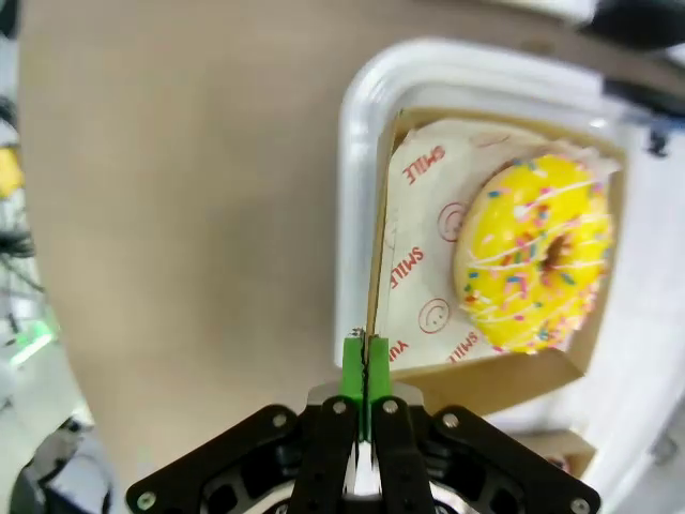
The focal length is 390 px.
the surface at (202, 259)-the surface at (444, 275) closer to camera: The surface at (444, 275).
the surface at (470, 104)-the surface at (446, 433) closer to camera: The surface at (446, 433).
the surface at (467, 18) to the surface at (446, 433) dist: 19.9 cm.
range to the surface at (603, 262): 17.1 cm.
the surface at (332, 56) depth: 19.0 cm.
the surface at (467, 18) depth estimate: 17.4 cm.
